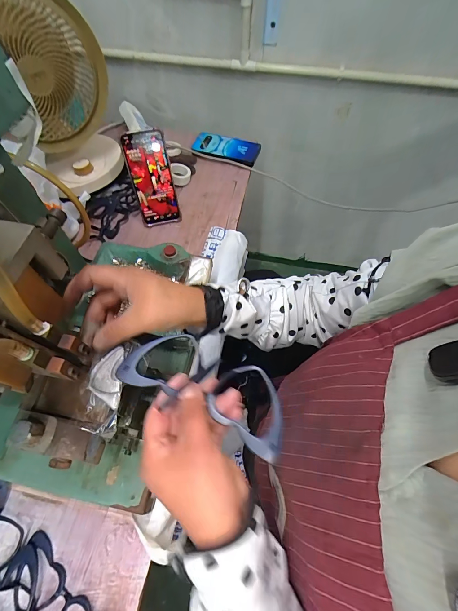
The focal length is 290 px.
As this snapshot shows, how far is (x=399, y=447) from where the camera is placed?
0.200 metres

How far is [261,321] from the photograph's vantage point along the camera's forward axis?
0.348 meters

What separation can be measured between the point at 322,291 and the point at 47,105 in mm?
547

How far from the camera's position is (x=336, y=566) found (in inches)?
7.51

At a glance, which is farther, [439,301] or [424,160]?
[424,160]

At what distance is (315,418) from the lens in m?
0.266

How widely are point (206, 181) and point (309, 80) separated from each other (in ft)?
1.419

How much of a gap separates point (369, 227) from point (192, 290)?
121.8 cm

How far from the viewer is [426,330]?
0.223 m

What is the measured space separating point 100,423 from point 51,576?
0.255m

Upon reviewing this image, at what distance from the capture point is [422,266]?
0.249 metres

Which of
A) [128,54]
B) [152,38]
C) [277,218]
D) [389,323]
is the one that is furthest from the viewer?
[277,218]

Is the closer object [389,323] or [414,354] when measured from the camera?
[414,354]

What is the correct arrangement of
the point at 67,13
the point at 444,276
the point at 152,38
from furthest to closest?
the point at 152,38 > the point at 67,13 > the point at 444,276

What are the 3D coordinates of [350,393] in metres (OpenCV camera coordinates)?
(0.105, 0.076, 0.249)

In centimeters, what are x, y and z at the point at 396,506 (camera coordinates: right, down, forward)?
(10.8, 13.0, 18.8)

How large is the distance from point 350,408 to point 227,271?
365 mm

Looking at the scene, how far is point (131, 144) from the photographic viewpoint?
1.698 ft

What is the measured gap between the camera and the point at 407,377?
21.8cm

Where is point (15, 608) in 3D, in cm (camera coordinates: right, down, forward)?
(-24.5, 34.7, 33.3)

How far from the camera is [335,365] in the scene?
0.278m

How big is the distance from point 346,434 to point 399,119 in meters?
0.917

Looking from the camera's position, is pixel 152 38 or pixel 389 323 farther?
pixel 152 38
